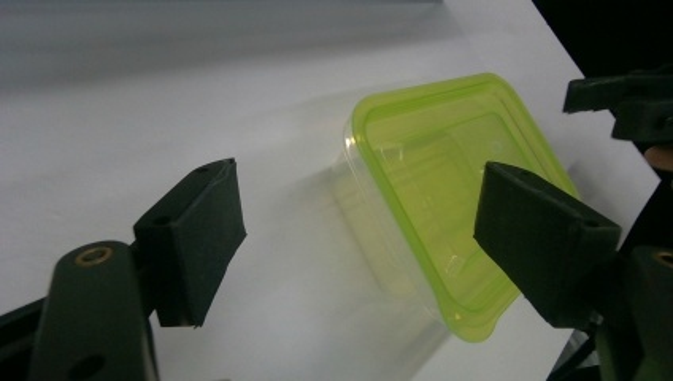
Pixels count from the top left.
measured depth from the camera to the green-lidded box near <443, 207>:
22.6 centimeters
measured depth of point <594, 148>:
39.2 centimeters
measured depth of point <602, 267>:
7.4 centimeters
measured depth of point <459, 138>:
24.9 centimeters
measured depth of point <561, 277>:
7.8 centimeters
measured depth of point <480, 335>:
14.1 centimeters
